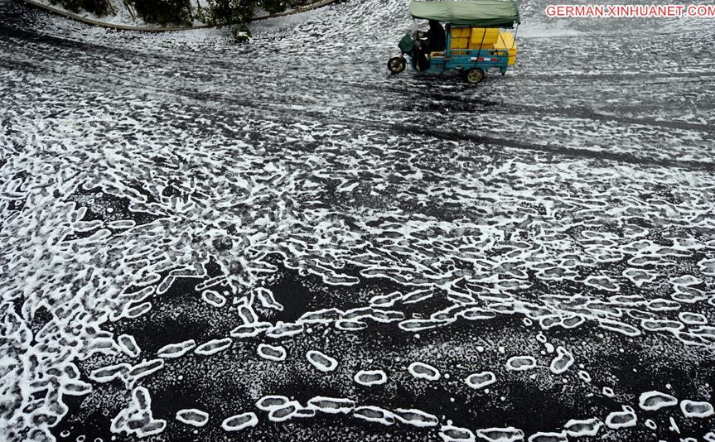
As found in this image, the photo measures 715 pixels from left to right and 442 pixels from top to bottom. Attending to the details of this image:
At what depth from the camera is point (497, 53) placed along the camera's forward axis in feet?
29.4

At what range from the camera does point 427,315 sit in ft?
16.6

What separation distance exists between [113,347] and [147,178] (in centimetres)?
353

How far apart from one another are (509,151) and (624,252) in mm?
2747

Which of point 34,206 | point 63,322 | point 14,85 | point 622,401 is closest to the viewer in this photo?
point 622,401

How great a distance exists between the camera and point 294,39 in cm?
1169

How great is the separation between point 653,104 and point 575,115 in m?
1.89

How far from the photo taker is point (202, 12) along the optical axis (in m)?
12.5

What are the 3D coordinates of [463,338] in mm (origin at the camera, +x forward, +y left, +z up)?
(4817, -1342, -1493)

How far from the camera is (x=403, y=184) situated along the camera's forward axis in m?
6.94

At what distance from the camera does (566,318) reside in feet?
16.3

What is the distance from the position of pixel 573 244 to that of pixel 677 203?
223 cm

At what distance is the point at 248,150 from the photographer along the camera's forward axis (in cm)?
783

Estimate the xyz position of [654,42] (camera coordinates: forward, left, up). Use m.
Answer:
(10.62, -8.36, 5.02)

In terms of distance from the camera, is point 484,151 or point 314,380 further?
point 484,151

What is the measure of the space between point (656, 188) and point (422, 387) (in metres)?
5.59

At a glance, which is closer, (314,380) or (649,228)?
(314,380)

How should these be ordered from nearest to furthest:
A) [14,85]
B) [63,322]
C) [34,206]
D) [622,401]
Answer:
[622,401], [63,322], [34,206], [14,85]

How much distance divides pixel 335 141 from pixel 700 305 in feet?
21.0

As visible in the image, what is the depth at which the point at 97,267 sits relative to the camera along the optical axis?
5792 millimetres

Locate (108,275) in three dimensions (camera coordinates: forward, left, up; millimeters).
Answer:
(5701, 3705, -809)

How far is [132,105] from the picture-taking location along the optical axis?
30.1 feet

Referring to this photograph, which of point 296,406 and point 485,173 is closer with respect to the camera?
point 296,406
